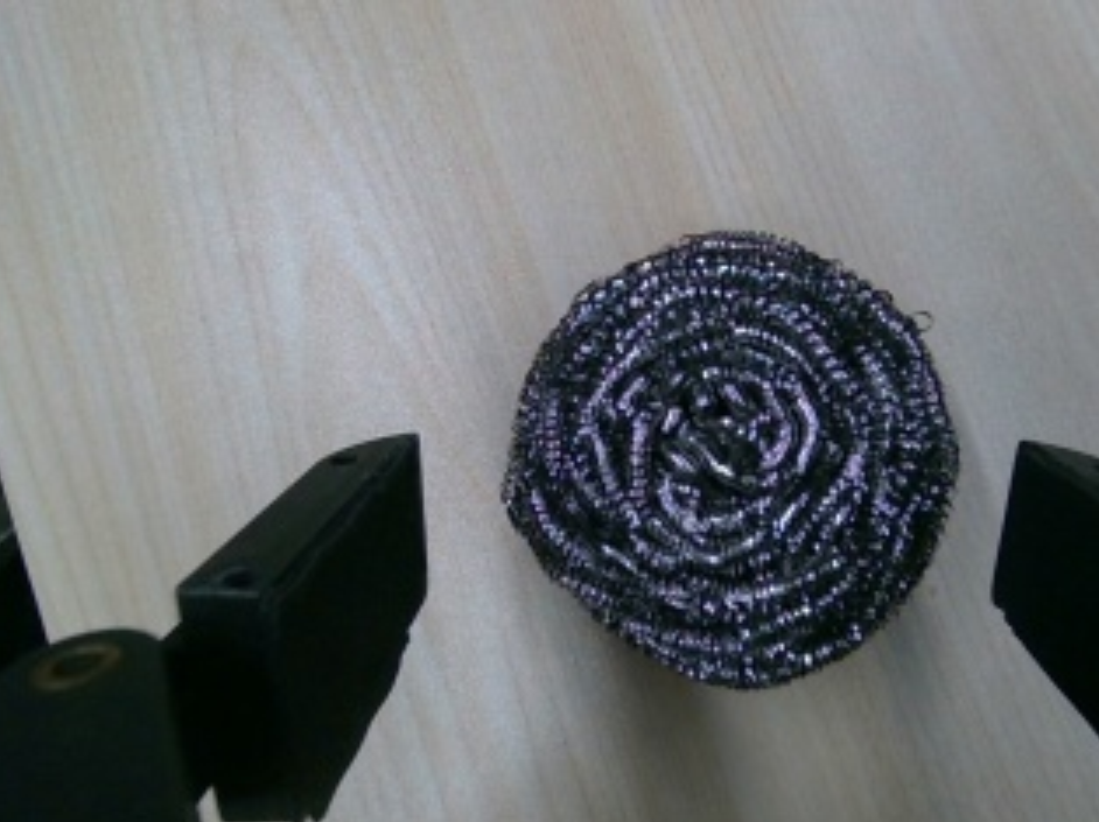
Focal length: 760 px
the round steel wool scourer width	0.05 meters
